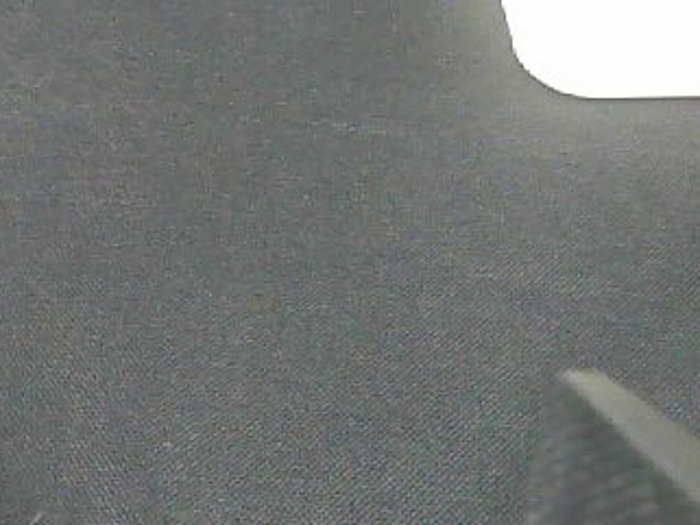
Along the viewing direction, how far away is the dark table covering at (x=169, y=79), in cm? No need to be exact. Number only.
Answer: 48
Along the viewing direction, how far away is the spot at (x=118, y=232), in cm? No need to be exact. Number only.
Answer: 43
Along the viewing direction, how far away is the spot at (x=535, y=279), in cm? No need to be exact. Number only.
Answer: 44
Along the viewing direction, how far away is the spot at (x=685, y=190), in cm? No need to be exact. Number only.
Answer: 47
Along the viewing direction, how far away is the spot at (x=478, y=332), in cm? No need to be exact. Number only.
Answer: 42
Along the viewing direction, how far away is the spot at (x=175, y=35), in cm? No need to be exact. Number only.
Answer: 49
